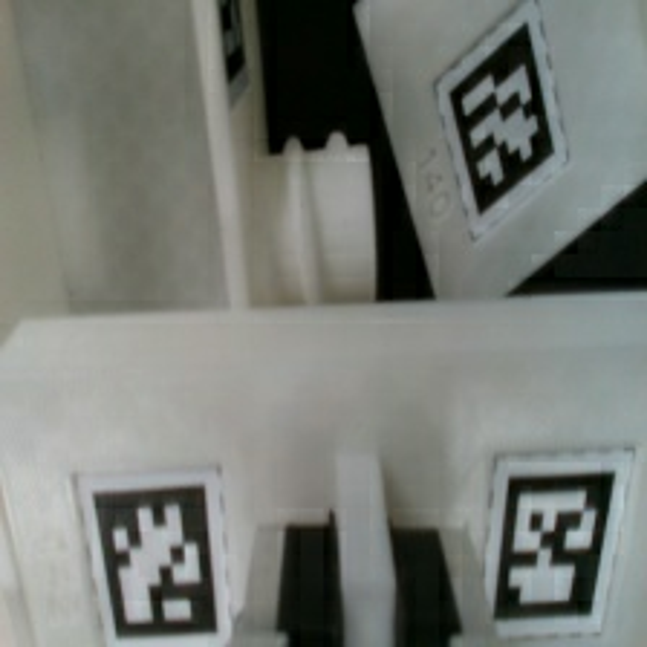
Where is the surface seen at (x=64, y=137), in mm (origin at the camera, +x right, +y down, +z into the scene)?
(-68, -26, 119)

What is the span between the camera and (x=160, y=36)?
0.115 meters

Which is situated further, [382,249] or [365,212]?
[382,249]

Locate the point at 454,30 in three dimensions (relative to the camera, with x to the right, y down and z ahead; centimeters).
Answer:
(3.3, -4.2, 11.9)

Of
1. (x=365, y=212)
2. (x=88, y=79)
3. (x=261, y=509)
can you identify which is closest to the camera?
(x=261, y=509)

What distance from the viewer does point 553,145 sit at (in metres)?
0.124

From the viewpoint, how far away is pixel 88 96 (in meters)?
0.117

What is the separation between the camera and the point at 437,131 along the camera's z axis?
0.124m

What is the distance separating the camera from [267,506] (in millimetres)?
73

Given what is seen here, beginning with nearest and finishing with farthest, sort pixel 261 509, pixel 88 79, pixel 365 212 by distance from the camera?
pixel 261 509
pixel 365 212
pixel 88 79

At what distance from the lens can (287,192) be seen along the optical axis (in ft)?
0.307

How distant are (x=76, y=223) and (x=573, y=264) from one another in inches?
5.49

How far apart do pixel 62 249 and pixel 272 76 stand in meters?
0.063

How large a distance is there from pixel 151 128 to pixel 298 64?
0.130 ft

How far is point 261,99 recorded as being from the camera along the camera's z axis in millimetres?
115

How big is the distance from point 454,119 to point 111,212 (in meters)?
0.094

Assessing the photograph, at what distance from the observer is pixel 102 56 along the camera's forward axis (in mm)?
116

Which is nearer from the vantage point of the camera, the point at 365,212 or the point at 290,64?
the point at 365,212

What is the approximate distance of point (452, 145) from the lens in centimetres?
12.5

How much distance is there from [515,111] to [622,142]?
0.096 feet

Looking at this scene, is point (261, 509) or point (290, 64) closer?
point (261, 509)

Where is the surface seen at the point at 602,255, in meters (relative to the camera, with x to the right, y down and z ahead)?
(0.079, -0.010, 0.132)

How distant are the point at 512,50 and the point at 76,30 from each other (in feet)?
0.363
